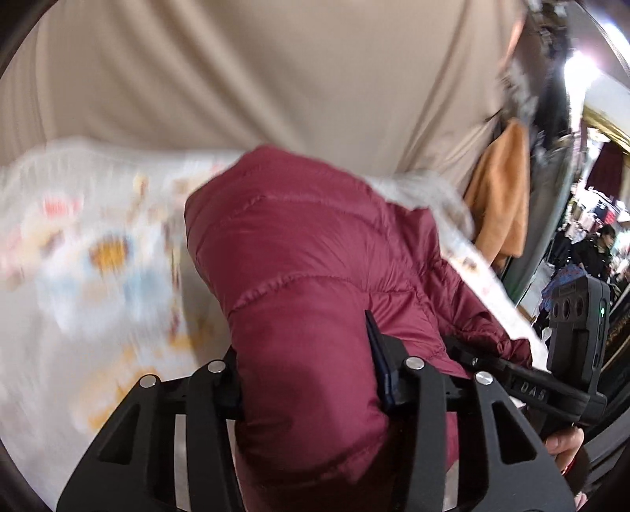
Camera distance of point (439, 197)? Approximately 24.5 inches
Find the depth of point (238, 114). Approximately 16.4 inches
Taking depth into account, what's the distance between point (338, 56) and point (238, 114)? Approximately 9.6 inches
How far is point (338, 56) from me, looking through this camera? Approximately 14.4 inches
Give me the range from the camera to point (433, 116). Approximately 21.8 inches
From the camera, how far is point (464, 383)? Approximately 2.6 inches
